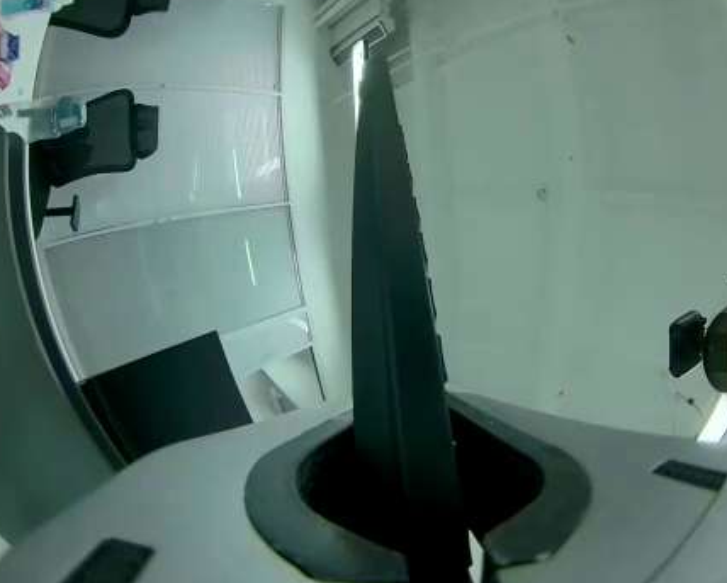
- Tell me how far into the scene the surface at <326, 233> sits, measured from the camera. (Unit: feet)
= 10.6
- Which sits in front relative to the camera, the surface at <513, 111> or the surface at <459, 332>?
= surface at <513, 111>
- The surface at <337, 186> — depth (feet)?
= 10.4
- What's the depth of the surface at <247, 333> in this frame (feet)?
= 9.3
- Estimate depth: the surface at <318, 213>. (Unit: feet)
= 10.2
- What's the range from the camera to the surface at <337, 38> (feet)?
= 8.2
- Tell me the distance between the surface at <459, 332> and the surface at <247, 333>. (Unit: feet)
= 8.0
